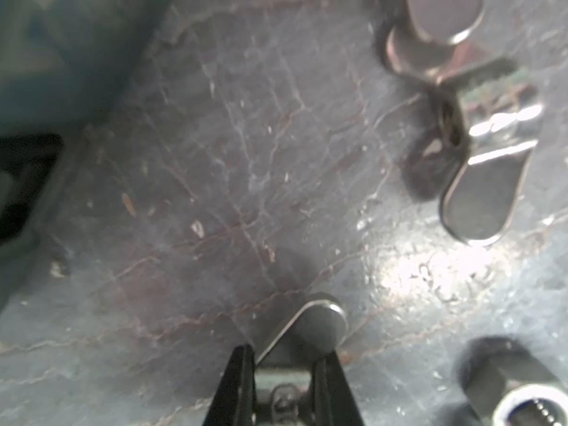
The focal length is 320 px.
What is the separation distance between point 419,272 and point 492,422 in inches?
1.65

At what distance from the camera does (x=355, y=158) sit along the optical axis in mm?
90

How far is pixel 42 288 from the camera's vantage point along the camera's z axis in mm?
102

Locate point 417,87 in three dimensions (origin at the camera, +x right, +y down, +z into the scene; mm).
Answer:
(36, -32, 85)

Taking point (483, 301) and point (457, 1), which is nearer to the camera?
point (457, 1)

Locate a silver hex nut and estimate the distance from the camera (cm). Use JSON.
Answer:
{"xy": [532, 418], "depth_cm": 9.6}

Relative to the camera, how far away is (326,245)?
96 millimetres

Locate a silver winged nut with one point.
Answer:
(319, 324)

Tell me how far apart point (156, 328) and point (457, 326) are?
9.3 centimetres

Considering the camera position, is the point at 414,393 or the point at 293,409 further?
the point at 414,393

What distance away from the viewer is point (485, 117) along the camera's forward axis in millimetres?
70

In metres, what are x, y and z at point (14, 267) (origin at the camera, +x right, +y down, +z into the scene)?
(-0.073, 0.014, 0.088)

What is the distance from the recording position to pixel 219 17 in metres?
0.082

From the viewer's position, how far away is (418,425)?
10.9 cm

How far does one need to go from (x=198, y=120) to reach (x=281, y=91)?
0.97 inches

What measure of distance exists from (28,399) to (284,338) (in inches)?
3.65

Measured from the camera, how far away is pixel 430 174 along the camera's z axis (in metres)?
0.090

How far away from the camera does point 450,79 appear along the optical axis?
0.075 meters
